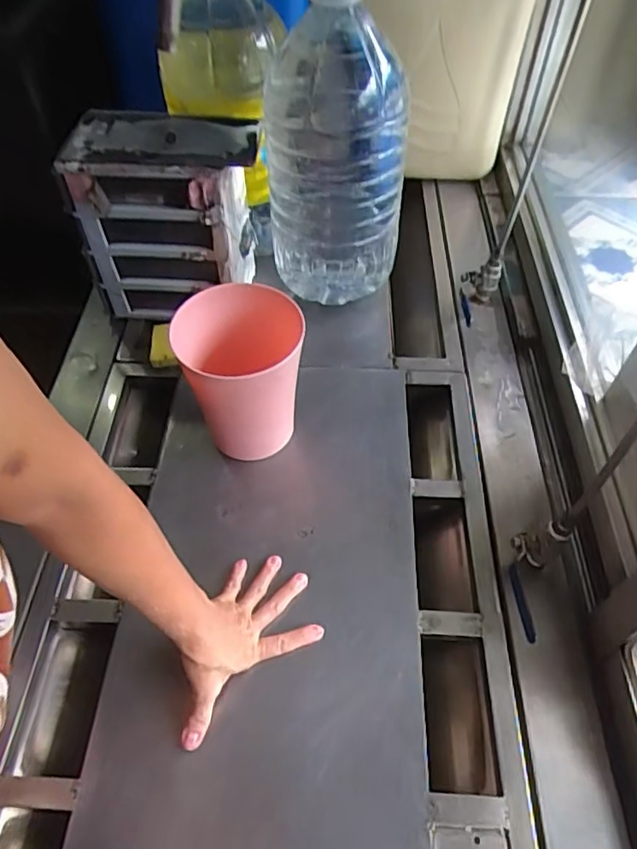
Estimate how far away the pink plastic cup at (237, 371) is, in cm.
71.4
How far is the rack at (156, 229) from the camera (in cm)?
84.4
